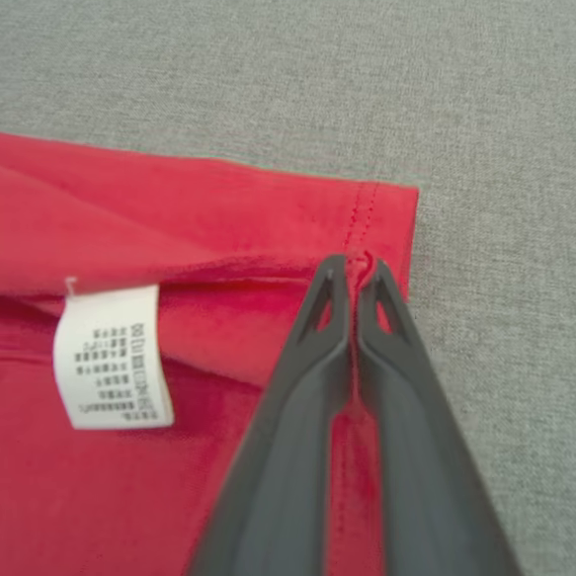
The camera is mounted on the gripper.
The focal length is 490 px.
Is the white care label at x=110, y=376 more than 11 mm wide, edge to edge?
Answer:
yes
